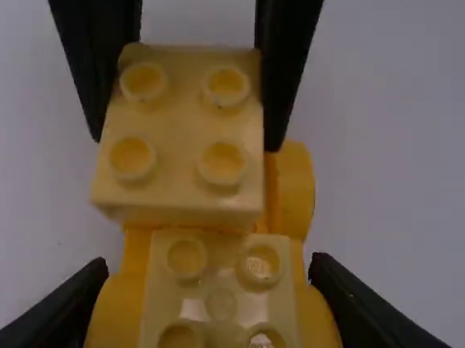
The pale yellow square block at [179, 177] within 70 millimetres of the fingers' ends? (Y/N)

Y

